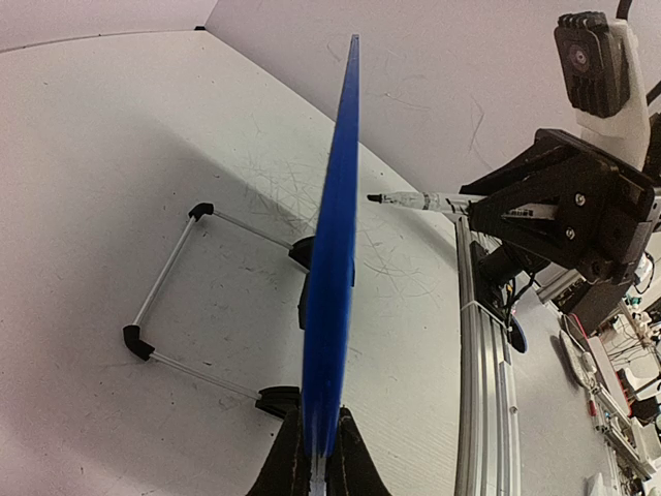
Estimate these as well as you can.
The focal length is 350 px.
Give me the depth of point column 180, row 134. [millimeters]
About 375 mm.
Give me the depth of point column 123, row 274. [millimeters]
About 231 mm.
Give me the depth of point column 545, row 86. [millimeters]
About 552 mm.
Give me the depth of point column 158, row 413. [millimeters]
About 184 mm.
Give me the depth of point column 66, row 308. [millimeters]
About 187 mm.
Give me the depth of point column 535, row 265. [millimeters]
About 503 mm.
